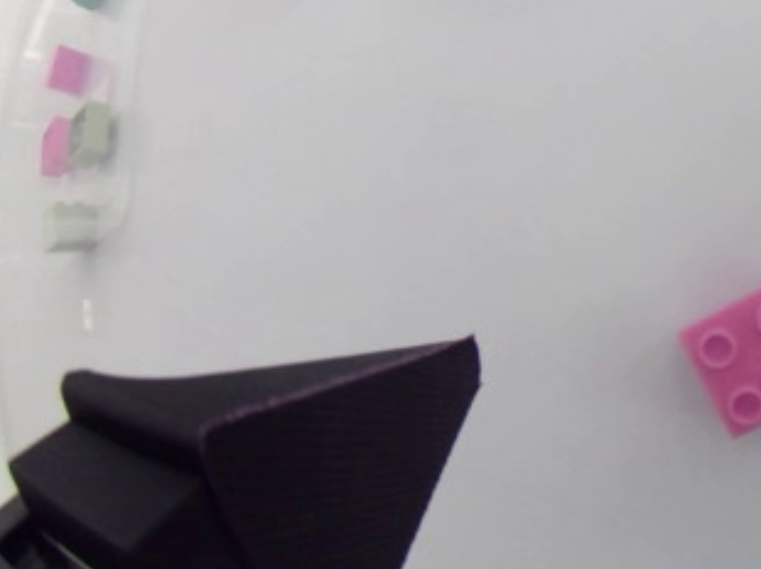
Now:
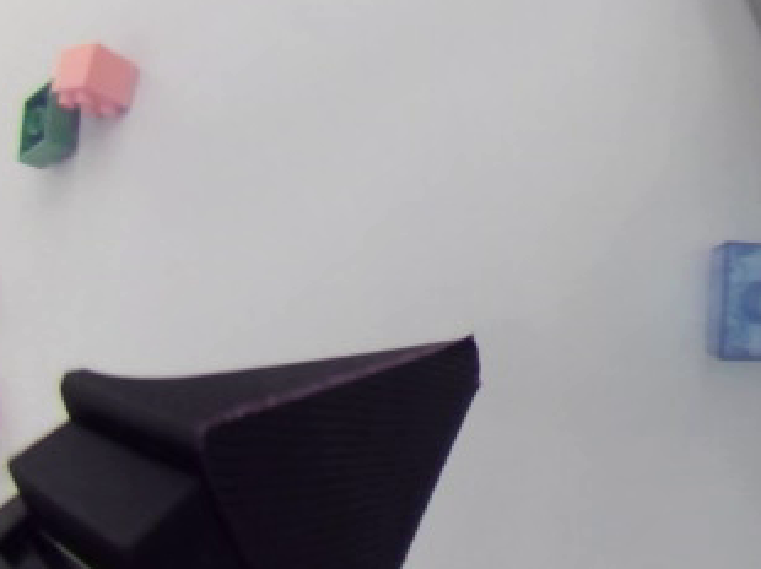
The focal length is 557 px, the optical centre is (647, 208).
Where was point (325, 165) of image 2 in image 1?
out of view
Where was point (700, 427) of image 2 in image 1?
out of view
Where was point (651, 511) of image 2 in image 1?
out of view
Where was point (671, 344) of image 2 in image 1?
out of view
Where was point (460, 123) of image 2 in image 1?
out of view
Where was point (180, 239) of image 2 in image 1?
out of view
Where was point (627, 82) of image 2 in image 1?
out of view
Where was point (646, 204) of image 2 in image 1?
out of view
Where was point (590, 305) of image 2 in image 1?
out of view
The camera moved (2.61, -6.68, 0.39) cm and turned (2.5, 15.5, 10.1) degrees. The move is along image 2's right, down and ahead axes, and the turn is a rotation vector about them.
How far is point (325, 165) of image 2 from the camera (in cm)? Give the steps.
Same point in image 1: out of view, so can't triangulate
Estimated depth ~ 16.1 cm
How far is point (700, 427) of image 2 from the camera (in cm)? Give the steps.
Same point in image 1: out of view, so can't triangulate
Estimated depth ~ 15.8 cm
